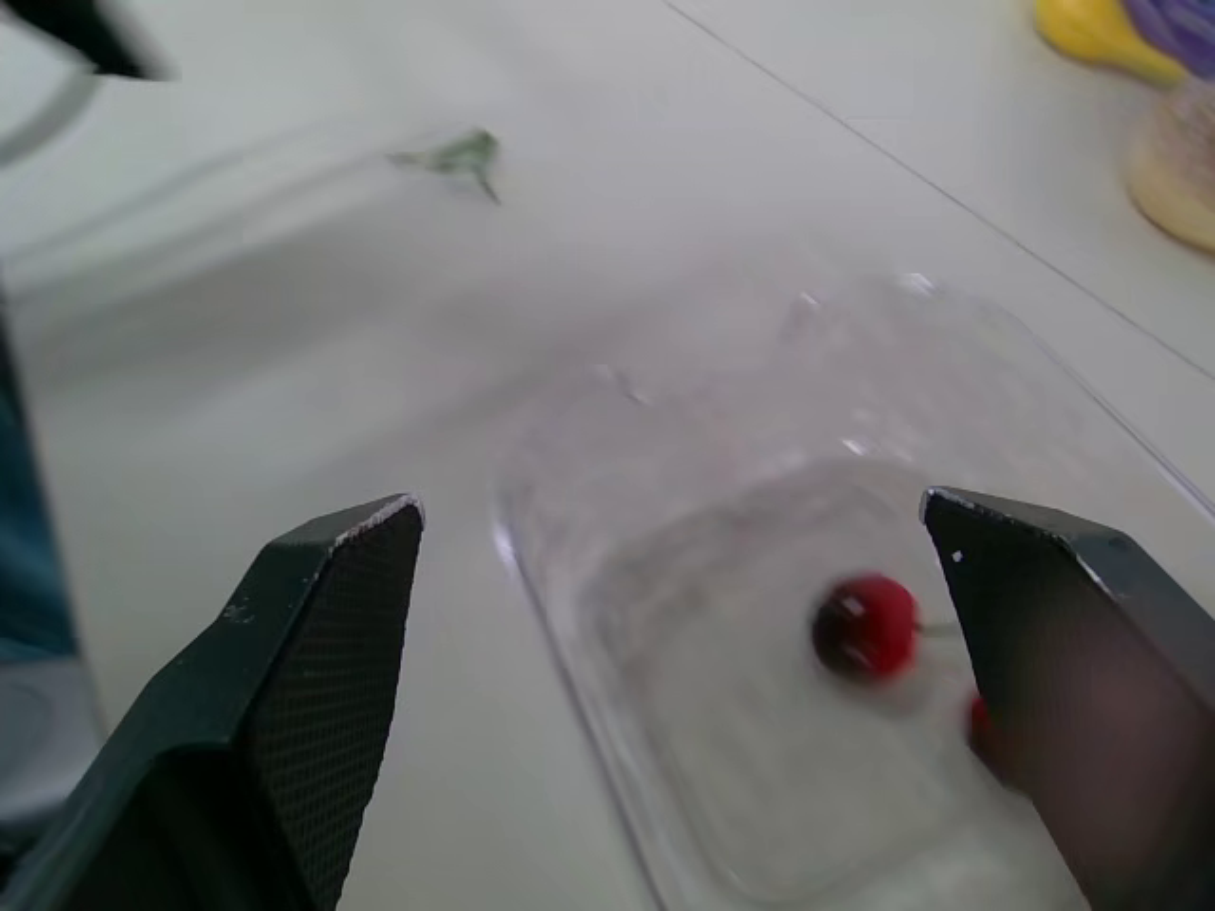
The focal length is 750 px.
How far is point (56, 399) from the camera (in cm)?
29.7
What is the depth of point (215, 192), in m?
0.36
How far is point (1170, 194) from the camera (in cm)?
31.0
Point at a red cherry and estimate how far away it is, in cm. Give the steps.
Location: (862, 627)
Opposite edges: (864, 576), (864, 680)
Size in the image = 680 − 576 = 104 px
Actual size ≈ 3.1 cm
Distance = focal length × actual size / size in the image = 750 × 3.1 / 104 = 22.4 cm
